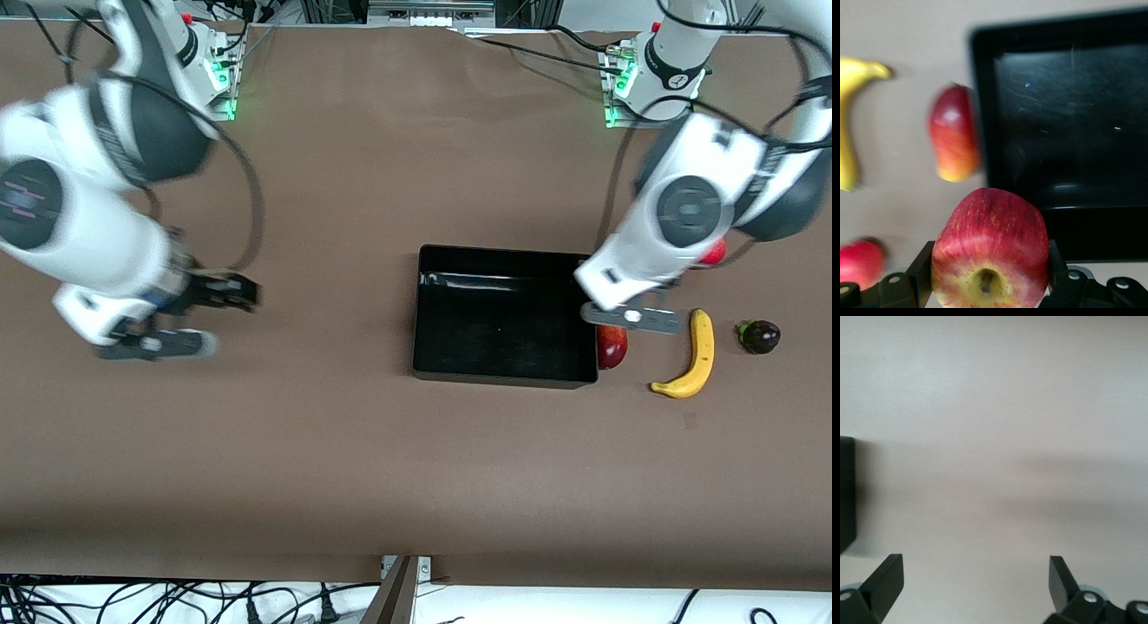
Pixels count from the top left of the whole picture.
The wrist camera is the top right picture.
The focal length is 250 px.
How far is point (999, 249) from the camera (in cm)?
12.1
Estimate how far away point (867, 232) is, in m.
0.409
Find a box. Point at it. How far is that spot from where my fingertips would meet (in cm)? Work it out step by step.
Where the fingertips would meet: at (992, 251), depth: about 16.4 cm
Box: at (1093, 138), depth: about 31.5 cm
Ahead = object depth - fingertip depth = 31.5 - 16.4 = 15.1 cm
Right of the fingertips: about 11.8 cm
Down from the fingertips: about -8.6 cm
Distance = sqrt(ahead^2 + right^2 + down^2) = sqrt(15.1^2 + 11.8^2 + (-8.6)^2) = 21.0 cm
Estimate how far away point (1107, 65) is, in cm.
28.6
